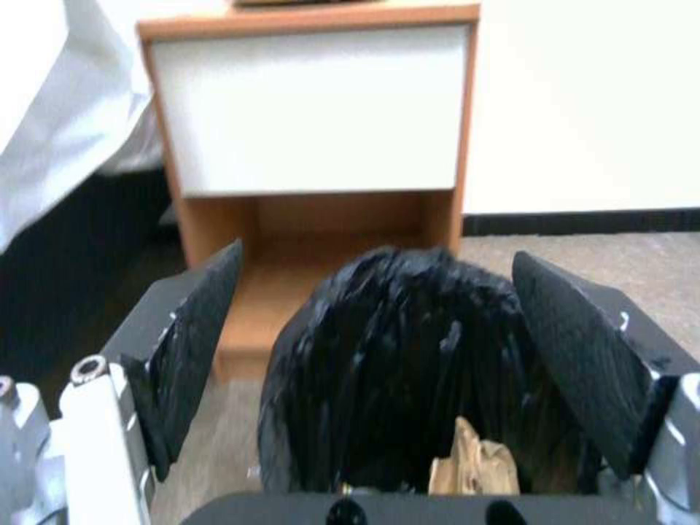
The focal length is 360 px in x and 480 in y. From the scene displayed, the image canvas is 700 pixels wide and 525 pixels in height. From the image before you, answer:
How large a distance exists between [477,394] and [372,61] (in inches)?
11.37

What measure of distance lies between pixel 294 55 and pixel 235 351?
1.209 ft

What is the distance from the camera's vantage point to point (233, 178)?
459mm

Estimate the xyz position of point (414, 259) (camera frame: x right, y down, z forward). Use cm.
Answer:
(6.5, -0.2, 35.1)

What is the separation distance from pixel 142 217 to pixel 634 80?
1.005 metres

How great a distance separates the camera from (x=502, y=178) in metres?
0.867

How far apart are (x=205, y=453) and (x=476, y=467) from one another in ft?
1.291

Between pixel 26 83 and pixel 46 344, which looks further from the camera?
pixel 46 344

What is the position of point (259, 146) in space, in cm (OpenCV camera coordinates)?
(-10.9, -10.6, 43.8)

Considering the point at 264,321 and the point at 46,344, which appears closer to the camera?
the point at 46,344

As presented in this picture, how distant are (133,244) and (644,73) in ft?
3.408

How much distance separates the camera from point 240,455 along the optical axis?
1.747 ft

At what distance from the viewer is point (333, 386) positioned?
0.361m

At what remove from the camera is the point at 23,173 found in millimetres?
283

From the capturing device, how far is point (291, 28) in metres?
0.376

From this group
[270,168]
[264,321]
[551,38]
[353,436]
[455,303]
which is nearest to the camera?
[455,303]

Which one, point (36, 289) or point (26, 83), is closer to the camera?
point (26, 83)

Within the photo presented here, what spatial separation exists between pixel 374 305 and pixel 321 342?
59 mm

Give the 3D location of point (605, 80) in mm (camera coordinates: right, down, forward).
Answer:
(561, -297, 768)

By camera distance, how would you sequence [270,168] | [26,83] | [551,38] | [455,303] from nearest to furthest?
[26,83]
[455,303]
[270,168]
[551,38]

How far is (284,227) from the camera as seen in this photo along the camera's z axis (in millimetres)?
807

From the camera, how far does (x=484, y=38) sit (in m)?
0.745

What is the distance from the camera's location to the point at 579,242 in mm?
901
